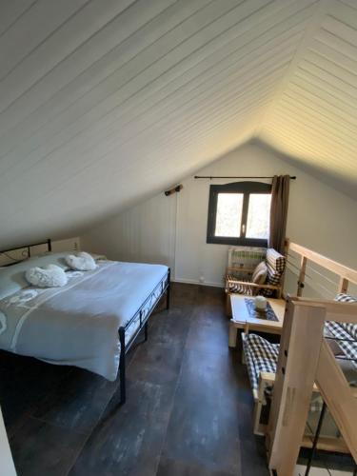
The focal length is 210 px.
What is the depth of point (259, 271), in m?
3.146
